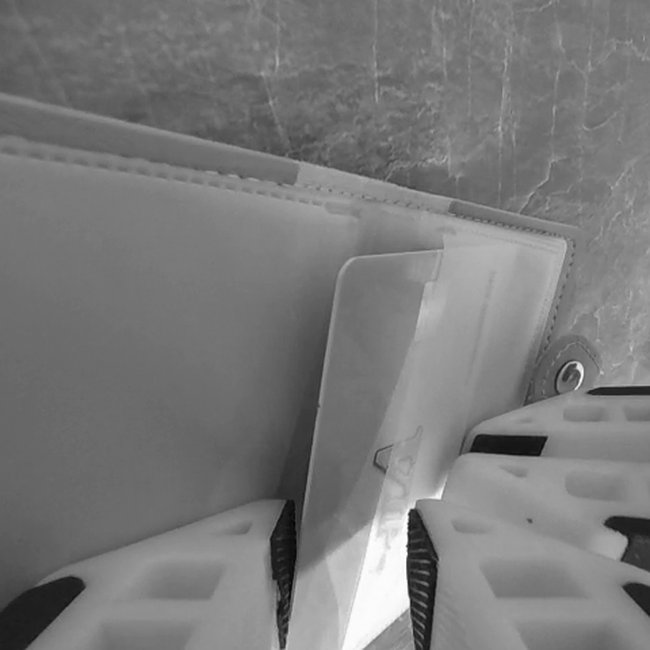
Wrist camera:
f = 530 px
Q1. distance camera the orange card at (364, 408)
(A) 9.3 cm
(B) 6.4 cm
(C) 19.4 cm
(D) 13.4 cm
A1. A

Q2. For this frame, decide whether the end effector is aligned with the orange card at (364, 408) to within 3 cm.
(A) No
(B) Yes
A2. B

